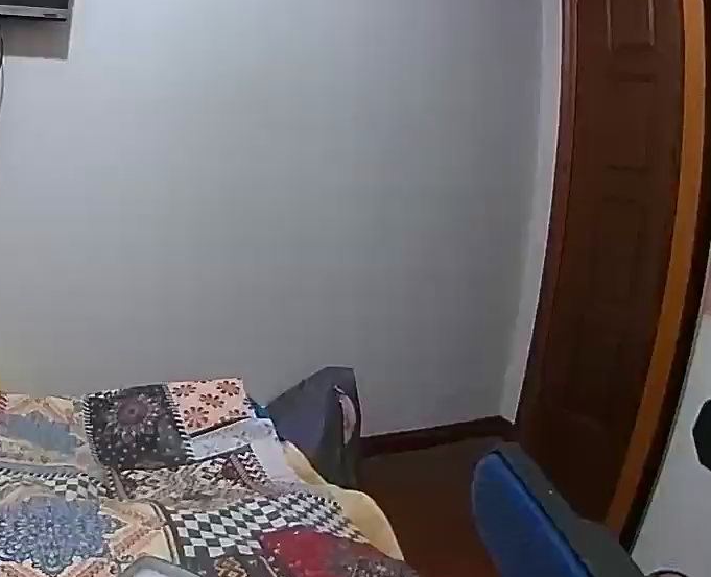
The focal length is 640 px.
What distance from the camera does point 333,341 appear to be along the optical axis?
2.010 metres

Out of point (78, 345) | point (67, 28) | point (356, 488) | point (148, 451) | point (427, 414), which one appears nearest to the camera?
point (148, 451)

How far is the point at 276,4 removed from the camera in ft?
5.524

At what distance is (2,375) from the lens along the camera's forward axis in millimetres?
1475

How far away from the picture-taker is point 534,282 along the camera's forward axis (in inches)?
94.38

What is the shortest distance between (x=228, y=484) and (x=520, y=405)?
178.8cm

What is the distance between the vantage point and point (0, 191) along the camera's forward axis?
1388mm

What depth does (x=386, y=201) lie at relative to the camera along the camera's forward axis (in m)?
2.009

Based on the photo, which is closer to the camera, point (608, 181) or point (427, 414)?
point (608, 181)

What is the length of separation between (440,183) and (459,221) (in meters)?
0.163

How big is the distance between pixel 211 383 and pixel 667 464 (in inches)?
38.39

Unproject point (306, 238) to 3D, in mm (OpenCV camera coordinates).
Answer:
(-143, -147, 1880)

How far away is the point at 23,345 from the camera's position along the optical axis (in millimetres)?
1494

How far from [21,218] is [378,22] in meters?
1.207

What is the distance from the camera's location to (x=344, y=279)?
1.980 meters

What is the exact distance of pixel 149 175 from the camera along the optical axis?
5.216 feet

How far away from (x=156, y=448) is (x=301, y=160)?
3.603 feet

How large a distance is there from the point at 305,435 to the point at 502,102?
1346 mm

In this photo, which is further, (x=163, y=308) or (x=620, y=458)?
(x=620, y=458)

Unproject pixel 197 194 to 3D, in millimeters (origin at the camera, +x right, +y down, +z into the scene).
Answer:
(-419, -253, 1672)

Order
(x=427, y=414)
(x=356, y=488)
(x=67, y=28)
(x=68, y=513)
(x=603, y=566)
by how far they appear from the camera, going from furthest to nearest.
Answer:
1. (x=427, y=414)
2. (x=356, y=488)
3. (x=67, y=28)
4. (x=68, y=513)
5. (x=603, y=566)

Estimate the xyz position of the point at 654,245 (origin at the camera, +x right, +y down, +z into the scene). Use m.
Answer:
(0.980, -0.127, 1.921)

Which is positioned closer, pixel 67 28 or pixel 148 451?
pixel 148 451
